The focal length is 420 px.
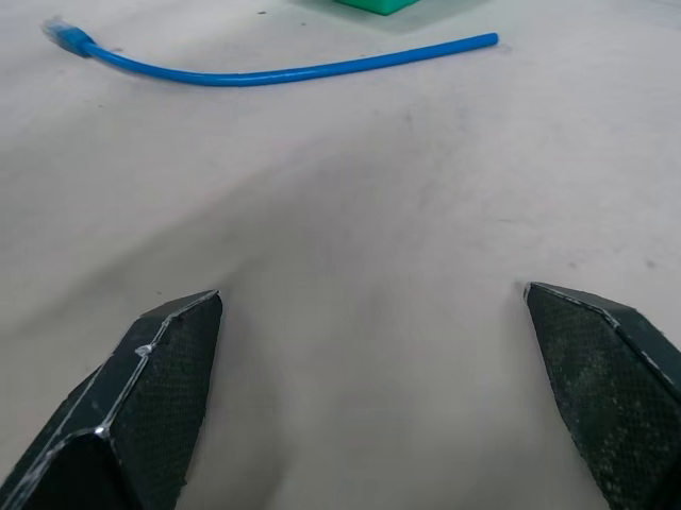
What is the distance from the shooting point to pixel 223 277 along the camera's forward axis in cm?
11.2

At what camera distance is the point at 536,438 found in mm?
85

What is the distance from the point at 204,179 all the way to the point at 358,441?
95 millimetres

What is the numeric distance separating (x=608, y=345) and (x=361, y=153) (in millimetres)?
95

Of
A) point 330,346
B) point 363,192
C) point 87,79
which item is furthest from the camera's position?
point 87,79

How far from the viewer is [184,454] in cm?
7.3

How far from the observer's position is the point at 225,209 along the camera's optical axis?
0.128 meters

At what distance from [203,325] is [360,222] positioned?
56mm

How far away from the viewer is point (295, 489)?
0.262 feet

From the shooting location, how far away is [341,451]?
0.084m

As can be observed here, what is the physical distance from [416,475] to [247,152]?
0.367 ft

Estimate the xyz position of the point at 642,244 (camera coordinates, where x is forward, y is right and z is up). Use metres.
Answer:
(0.112, 0.083, 0.003)

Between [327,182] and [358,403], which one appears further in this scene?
[327,182]

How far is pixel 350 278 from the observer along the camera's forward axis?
11.0 cm

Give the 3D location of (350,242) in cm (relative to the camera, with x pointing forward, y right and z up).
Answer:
(11.8, 0.4, 0.3)

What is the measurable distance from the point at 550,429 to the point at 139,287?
0.339ft

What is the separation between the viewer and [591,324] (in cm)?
7.4

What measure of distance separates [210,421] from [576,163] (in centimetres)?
13.0

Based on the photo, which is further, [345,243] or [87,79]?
[87,79]

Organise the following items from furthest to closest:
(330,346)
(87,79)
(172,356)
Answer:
(87,79), (330,346), (172,356)

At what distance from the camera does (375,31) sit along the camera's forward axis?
201mm

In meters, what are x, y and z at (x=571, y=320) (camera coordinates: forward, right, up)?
(0.080, 0.045, -0.012)
